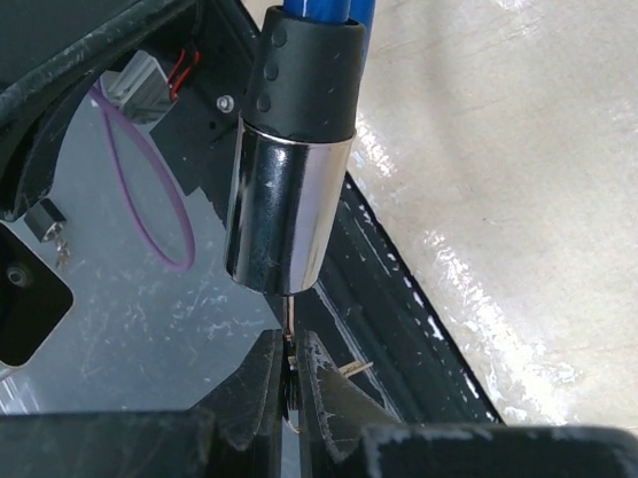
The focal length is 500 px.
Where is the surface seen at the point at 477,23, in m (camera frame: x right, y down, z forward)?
(0.095, -0.129, 0.307)

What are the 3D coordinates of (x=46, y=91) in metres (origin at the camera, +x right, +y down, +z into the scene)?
(-0.049, -0.026, 0.088)

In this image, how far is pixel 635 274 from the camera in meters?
0.29

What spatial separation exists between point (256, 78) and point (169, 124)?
0.34m

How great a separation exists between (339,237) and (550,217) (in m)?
0.14

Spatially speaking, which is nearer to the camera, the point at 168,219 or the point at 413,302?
the point at 413,302

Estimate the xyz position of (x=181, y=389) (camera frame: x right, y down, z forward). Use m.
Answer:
(-0.130, 0.142, 0.460)

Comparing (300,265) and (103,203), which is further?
(103,203)

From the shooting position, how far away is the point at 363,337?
36.9 centimetres

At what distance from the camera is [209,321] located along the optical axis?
43.0cm

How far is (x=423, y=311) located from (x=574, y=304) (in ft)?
0.30

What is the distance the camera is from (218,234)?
410 mm

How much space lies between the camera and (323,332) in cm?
38.1

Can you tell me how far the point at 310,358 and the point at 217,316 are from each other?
330 mm

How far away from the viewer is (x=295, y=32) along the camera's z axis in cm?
8.9

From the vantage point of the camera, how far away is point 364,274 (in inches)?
14.28

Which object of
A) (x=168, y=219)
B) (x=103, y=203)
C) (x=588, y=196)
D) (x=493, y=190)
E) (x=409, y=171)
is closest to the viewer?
(x=588, y=196)

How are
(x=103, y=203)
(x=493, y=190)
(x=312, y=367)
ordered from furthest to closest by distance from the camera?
(x=103, y=203)
(x=493, y=190)
(x=312, y=367)

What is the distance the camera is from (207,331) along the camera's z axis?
43.4 centimetres

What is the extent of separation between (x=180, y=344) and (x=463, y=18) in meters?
0.34

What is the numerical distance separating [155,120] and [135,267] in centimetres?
13.6

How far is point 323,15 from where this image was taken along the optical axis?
0.09 m

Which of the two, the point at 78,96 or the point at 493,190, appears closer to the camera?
the point at 78,96
